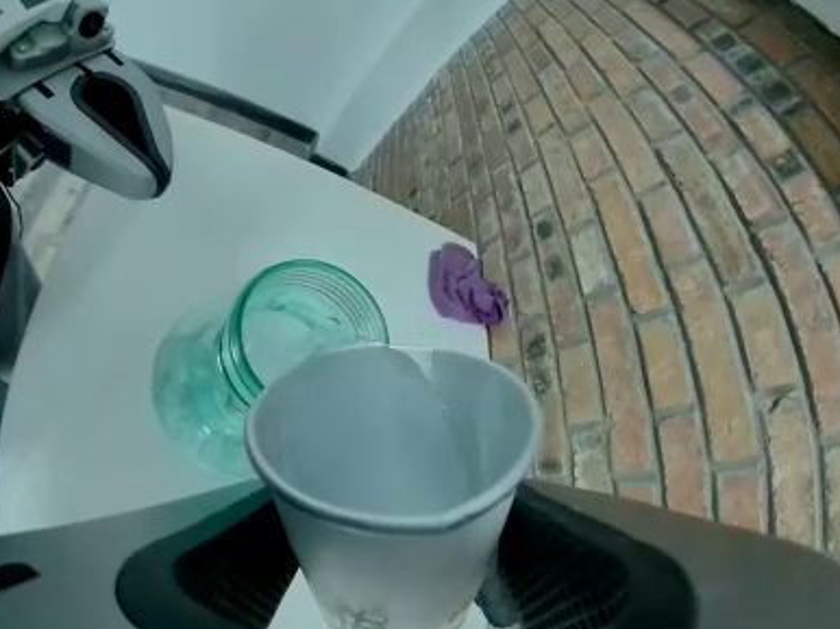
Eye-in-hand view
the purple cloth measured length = 156 mm
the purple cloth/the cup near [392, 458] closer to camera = the cup
